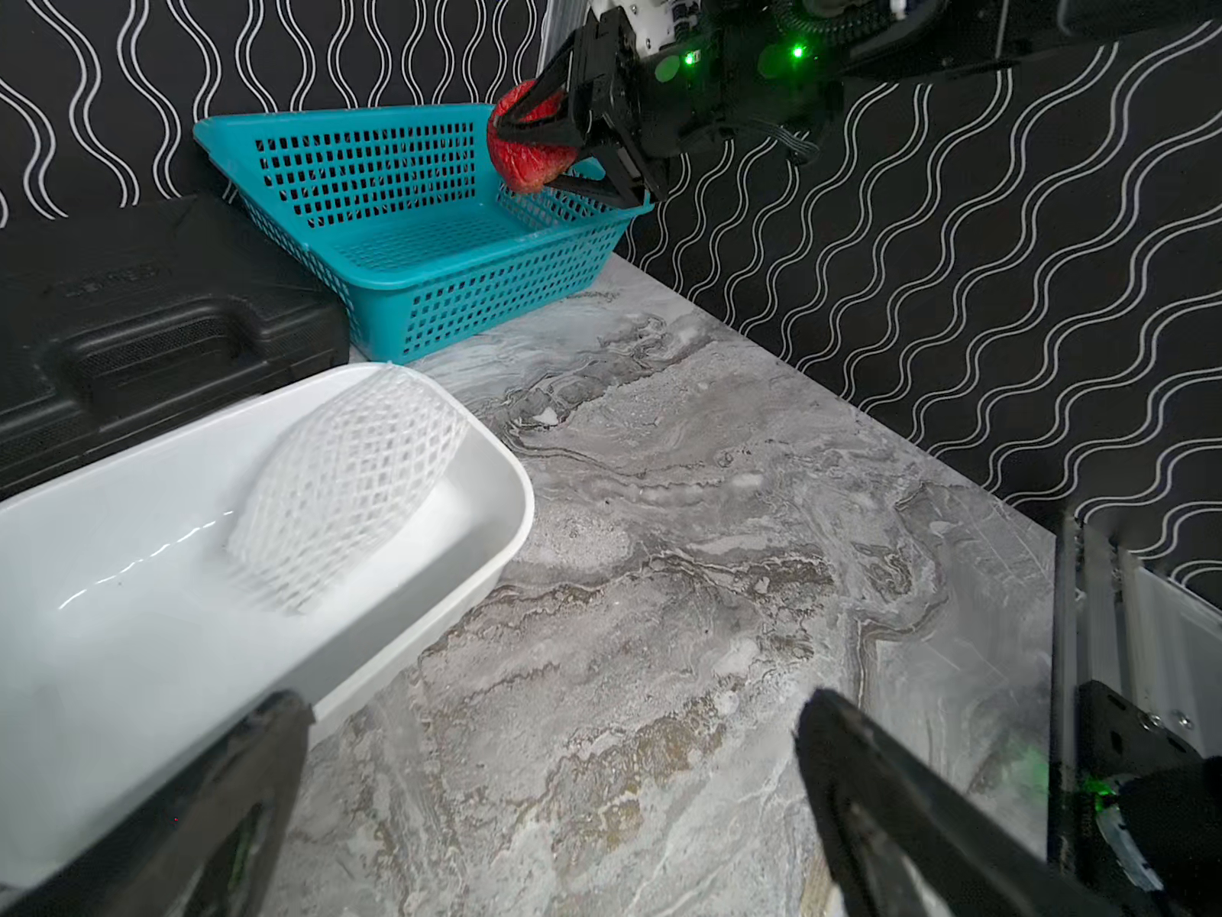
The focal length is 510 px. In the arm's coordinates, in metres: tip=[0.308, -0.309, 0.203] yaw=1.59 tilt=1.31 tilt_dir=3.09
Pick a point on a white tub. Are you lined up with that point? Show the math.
White tub: pixel (88, 647)
Going straight down, the gripper lands at: (458, 900)
Gap right in the image ≈ -0.189 m
Gap up in the image ≈ 0.082 m
Image right, in the arm's axes = (cos(yaw), sin(yaw)) = (cos(1.59), sin(1.59)) = (-0.019, 1.000)
Image up, in the arm's axes = (-sin(yaw), cos(yaw)) = (-1.000, -0.019)
Move = gap right * image right + gap up * image up = -0.189 * (-0.019, 1.000) + 0.082 * (-1.000, -0.019) = (-0.078, -0.191) m
New position = tip + move = (0.308, -0.309) + (-0.078, -0.191) = (0.230, -0.500) m
Distance to move = sqrt((-0.078)^2 + (-0.191)^2) = 0.206 m
Lined up (within 0.02 m)? 0.206 >= 0.02, so no
